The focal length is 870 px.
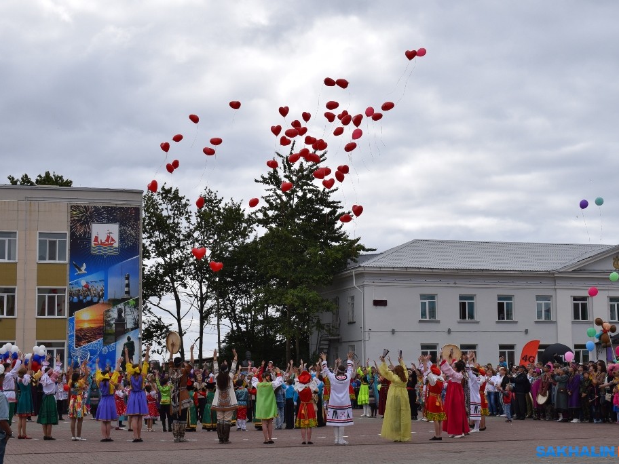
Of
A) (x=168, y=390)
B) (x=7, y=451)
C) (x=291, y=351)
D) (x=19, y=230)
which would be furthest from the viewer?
(x=291, y=351)

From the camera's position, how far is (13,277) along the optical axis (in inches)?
1883

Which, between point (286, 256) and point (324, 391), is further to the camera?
point (286, 256)

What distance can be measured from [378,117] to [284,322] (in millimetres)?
33064

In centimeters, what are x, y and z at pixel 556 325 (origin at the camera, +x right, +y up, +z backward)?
(1519, -577, -5362)

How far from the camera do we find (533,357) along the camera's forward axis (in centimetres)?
3801

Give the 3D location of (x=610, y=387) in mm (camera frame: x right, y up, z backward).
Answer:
(9475, -4882, -27494)

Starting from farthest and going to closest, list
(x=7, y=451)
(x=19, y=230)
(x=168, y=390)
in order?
(x=19, y=230), (x=168, y=390), (x=7, y=451)

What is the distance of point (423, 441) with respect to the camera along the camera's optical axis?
2131cm

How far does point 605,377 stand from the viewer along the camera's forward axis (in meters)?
28.3

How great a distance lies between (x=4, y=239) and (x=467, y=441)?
112ft

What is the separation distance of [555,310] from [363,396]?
24259mm

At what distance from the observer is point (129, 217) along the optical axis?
49305 mm

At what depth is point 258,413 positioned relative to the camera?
21800 mm

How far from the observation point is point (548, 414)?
30.1 metres

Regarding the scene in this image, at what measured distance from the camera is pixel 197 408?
2680 centimetres

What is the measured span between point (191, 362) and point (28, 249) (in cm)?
2836

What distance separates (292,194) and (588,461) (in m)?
40.0

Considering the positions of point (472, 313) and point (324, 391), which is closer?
point (324, 391)

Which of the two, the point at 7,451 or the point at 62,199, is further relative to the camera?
the point at 62,199

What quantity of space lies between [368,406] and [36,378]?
13535 mm

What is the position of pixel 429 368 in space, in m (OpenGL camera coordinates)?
(3.15, -3.58, -22.98)

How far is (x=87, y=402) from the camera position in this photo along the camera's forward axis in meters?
27.2
